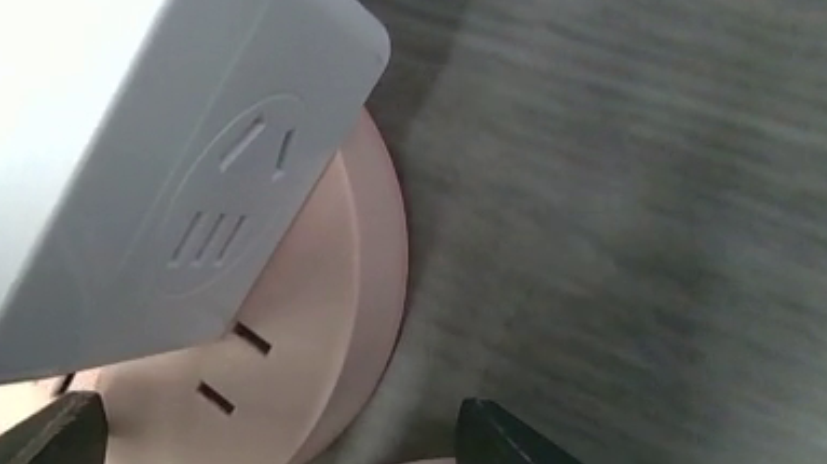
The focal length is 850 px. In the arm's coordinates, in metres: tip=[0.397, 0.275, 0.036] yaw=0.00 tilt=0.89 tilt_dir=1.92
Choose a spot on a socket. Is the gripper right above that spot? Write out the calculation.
Socket: at (212, 419)
Going straight down, the gripper lands at: (278, 418)
Offset right in the picture ≈ -0.009 m
Offset up in the picture ≈ 0.000 m
Picture right, in the arm's axes = (cos(yaw), sin(yaw)) = (cos(0.00), sin(0.00)) = (1.000, 0.000)
Picture up, in the arm's axes = (-sin(yaw), cos(yaw)) = (0.000, 1.000)
Move = offset right · picture right + offset up · picture up = -0.009 · (1.000, 0.000) + 0.000 · (0.000, 1.000) = (-0.009, 0.000) m
Goal = tip + move = (0.397, 0.275) + (-0.009, 0.000) = (0.388, 0.275) m
Length of the move = √((-0.009)² + 0.000²) = 0.009 m
Lined up (within 0.02 m)? 0.009 < 0.02, so yes
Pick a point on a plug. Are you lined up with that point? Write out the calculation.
Plug: at (39, 89)
Going straight down, the gripper lands at: (278, 418)
Offset right in the picture ≈ 0.005 m, after correcting for the viewing angle (in raw pixels, the point is left of the landing spot)
Offset up in the picture ≈ 0.043 m
Picture right, in the arm's axes = (cos(yaw), sin(yaw)) = (cos(0.00), sin(0.00)) = (1.000, 0.000)
Picture up, in the arm's axes = (-sin(yaw), cos(yaw)) = (0.000, 1.000)
Move = offset right · picture right + offset up · picture up = 0.005 · (1.000, 0.000) + 0.043 · (0.000, 1.000) = (0.005, 0.043) m
Goal = tip + move = (0.397, 0.275) + (0.005, 0.043) = (0.402, 0.318) m
Length of the move = √(0.005² + 0.043²) = 0.043 m
Lined up (within 0.02 m)? 0.043 ≥ 0.02, so no
